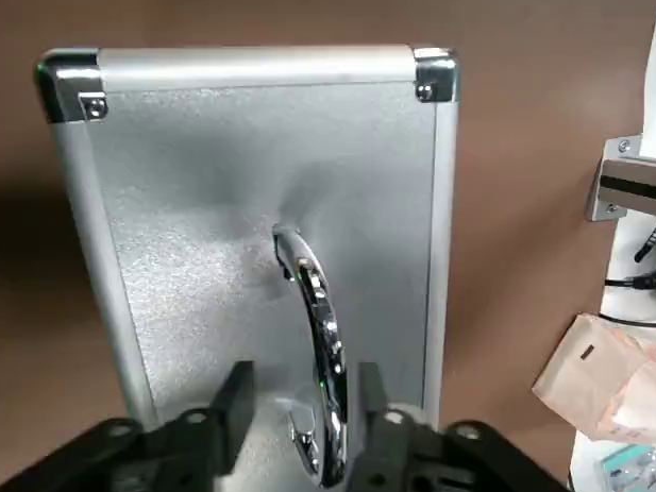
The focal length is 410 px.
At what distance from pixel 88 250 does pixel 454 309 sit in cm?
33.0

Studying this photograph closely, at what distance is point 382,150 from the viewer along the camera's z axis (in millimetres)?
166

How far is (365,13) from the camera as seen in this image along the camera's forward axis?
29.3 cm

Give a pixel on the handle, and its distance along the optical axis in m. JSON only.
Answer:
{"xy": [320, 360], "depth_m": 0.135}

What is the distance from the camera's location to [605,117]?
366 mm

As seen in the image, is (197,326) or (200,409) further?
(197,326)

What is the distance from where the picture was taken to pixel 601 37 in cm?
34.1

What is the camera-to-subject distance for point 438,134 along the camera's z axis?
16.9 centimetres

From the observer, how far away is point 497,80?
1.089 ft

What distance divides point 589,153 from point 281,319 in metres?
0.346

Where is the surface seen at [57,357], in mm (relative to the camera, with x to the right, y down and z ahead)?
(-214, 88, 324)

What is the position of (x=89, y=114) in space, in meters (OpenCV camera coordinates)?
(-0.080, -0.044, 0.138)

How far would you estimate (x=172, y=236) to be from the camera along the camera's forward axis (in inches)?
6.22

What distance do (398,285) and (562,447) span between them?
1.564 ft

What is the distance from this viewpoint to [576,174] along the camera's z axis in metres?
0.379

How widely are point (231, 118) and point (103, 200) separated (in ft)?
0.179

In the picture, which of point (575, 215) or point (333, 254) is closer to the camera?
point (333, 254)

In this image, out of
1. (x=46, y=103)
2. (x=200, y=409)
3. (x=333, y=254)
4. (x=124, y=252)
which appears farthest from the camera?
(x=333, y=254)
